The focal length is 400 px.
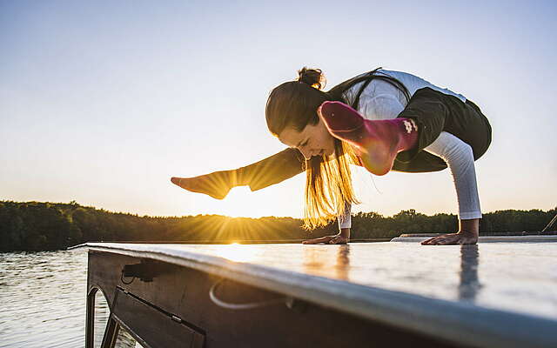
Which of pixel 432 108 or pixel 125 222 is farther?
pixel 125 222

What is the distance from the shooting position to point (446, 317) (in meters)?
0.20

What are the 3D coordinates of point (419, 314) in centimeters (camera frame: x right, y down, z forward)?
(7, 7, 21)

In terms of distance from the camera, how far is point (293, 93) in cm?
143

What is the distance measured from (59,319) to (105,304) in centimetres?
449

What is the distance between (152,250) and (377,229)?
742cm

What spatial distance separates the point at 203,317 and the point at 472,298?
0.60 m

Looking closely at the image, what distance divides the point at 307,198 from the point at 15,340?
445cm

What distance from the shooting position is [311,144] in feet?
4.91

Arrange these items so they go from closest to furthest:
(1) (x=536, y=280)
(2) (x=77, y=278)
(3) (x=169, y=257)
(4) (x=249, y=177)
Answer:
(1) (x=536, y=280), (3) (x=169, y=257), (4) (x=249, y=177), (2) (x=77, y=278)

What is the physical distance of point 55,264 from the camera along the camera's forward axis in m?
11.6

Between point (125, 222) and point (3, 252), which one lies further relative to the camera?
point (3, 252)

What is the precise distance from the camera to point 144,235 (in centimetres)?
757

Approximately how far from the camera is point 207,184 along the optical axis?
1752 mm

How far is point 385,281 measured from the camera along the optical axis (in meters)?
0.30

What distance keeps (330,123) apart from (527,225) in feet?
36.2

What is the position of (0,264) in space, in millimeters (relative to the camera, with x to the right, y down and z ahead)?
(-8098, 2623, 11758)

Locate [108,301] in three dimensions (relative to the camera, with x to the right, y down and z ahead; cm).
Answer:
(-69, 52, 163)

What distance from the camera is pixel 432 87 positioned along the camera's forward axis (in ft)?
4.68

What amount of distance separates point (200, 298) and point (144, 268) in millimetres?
292

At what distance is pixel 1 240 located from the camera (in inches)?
593

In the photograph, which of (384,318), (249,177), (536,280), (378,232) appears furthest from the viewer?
(378,232)

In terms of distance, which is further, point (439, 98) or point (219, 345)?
point (439, 98)
